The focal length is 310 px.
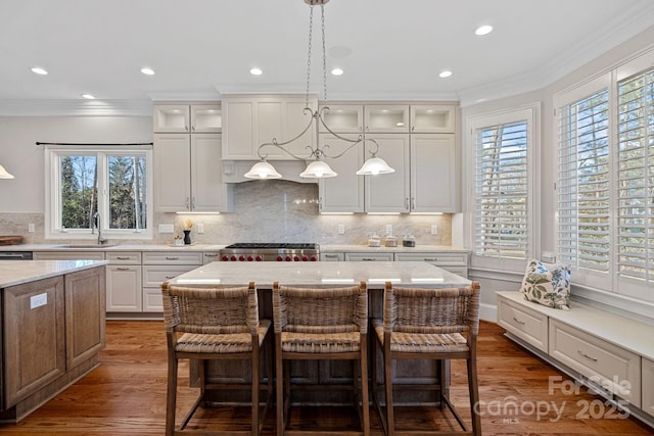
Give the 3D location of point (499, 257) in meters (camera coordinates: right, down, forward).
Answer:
(2.00, 0.46, 3.58)

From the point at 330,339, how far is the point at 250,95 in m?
3.20

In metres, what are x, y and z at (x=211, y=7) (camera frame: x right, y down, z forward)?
(-0.86, -1.57, 2.29)

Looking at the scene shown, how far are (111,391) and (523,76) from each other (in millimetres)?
4849

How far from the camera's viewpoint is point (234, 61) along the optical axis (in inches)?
123

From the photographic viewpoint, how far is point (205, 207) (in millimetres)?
4023

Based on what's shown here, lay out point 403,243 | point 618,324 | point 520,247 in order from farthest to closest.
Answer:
point 403,243
point 520,247
point 618,324

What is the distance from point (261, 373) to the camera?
2057 millimetres

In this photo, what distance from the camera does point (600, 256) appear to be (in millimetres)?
2619

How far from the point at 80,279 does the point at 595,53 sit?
470 cm

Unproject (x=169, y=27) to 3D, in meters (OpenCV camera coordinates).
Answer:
(-1.30, -1.57, 2.54)

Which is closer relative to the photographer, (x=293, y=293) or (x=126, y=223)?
(x=293, y=293)

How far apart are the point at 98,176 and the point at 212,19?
10.4 feet

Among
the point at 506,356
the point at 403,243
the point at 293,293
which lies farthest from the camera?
the point at 403,243

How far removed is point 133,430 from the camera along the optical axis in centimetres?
189

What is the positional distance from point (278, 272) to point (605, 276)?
2.69 metres

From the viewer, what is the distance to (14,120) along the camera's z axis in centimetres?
426

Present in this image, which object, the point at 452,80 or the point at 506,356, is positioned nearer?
the point at 506,356

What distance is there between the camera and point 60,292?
7.31ft

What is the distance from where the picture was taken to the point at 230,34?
2.63m

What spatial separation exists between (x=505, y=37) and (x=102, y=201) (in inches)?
205

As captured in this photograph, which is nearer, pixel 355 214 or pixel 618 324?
pixel 618 324

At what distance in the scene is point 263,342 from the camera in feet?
6.19
